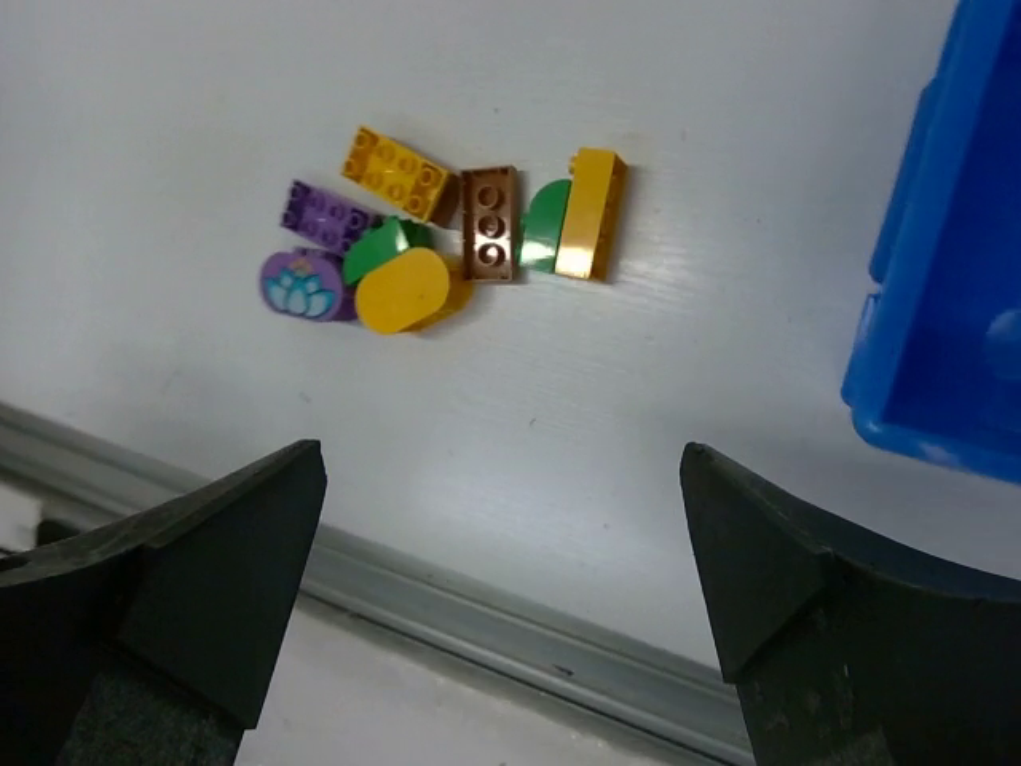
1. Suppose the picture is spun 180°: on which side of the purple lego at (327,219) does the yellow lego at (597,168) land, left or right?
Left.
2. Camera's view: is leftward or rightward the way to push the purple lego at (327,219) so it ends up touching the green lego at (544,219)?
Rightward.
3. To centre the blue tray at (930,391), which direction would be productive to pan, right or left?
Right.
